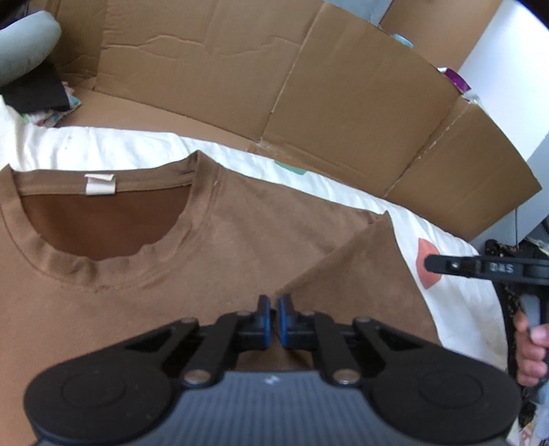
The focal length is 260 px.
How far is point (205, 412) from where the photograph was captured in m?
0.045

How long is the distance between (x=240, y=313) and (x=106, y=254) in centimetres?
10.9

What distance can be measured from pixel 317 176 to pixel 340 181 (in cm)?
7.1

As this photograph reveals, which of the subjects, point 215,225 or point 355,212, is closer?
point 215,225

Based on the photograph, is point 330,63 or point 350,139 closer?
point 330,63

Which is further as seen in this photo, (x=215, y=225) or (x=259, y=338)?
(x=215, y=225)

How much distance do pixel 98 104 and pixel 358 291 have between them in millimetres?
399

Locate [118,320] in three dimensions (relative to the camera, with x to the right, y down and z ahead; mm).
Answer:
(-92, 48, 127)

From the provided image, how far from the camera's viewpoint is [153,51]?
9.29 inches

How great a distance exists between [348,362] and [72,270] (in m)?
0.164

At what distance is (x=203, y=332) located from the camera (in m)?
0.088

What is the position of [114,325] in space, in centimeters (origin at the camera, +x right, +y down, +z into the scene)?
(-9.4, 5.0, 12.4)

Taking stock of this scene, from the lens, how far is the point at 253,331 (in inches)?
3.76

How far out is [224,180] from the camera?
225 mm

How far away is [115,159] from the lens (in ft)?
0.647

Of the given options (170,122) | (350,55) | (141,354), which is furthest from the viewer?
(170,122)

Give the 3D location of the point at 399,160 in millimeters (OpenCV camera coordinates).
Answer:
(186, -117, 318)

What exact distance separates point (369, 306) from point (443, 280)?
0.181 metres

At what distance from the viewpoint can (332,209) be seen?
10.35 inches

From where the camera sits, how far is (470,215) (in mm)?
345

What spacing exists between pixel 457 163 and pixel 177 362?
405mm

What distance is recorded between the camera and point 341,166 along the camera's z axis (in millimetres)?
343

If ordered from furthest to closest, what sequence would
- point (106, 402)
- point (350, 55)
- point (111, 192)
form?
1. point (350, 55)
2. point (111, 192)
3. point (106, 402)
